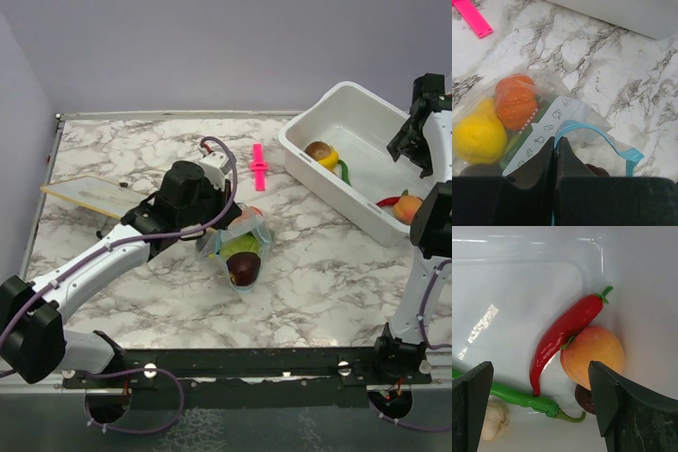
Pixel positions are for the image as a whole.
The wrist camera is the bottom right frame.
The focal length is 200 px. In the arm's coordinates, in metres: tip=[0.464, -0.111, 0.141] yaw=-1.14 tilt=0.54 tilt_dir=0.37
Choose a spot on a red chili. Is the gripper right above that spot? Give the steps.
Red chili: pixel (566, 327)
Going straight down, the gripper lands at: (540, 323)
Offset right in the image ≈ 0.030 m
Offset up in the image ≈ 0.001 m
Image right, in the arm's axes = (cos(yaw), sin(yaw)) = (cos(-1.14), sin(-1.14)) = (0.418, -0.909)
Image up, in the arm's axes = (-sin(yaw), cos(yaw)) = (0.909, 0.418)
Move = offset right × image right + offset up × image up = 0.030 × (0.418, -0.909) + 0.001 × (0.909, 0.418) = (0.013, -0.027) m
Goal = tip + move = (0.464, -0.111) + (0.013, -0.027) = (0.477, -0.138) m
Distance to move = √(0.013² + (-0.027)²) = 0.030 m
Lined up (within 0.02 m)? 0.030 ≥ 0.02, so no
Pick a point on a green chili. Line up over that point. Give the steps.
Green chili: pixel (511, 394)
Going straight down, the gripper lands at: (540, 323)
Offset right in the image ≈ -0.041 m
Offset up in the image ≈ -0.092 m
Image right, in the arm's axes = (cos(yaw), sin(yaw)) = (cos(-1.14), sin(-1.14)) = (0.418, -0.909)
Image up, in the arm's axes = (-sin(yaw), cos(yaw)) = (0.909, 0.418)
Move = offset right × image right + offset up × image up = -0.041 × (0.418, -0.909) + (-0.092) × (0.909, 0.418) = (-0.101, -0.001) m
Goal = tip + move = (0.464, -0.111) + (-0.101, -0.001) = (0.363, -0.112) m
Distance to move = √((-0.101)² + (-0.001)²) = 0.101 m
Already lined up (within 0.02 m)? 0.101 ≥ 0.02, so no
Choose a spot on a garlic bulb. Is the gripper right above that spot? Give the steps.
Garlic bulb: pixel (494, 413)
Going straight down, the gripper lands at: (540, 323)
Offset right in the image ≈ -0.063 m
Offset up in the image ≈ -0.116 m
Image right, in the arm's axes = (cos(yaw), sin(yaw)) = (cos(-1.14), sin(-1.14)) = (0.418, -0.909)
Image up, in the arm's axes = (-sin(yaw), cos(yaw)) = (0.909, 0.418)
Move = offset right × image right + offset up × image up = -0.063 × (0.418, -0.909) + (-0.116) × (0.909, 0.418) = (-0.132, 0.009) m
Goal = tip + move = (0.464, -0.111) + (-0.132, 0.009) = (0.332, -0.102) m
Distance to move = √((-0.132)² + 0.009²) = 0.132 m
Lined up (within 0.02 m)? 0.132 ≥ 0.02, so no
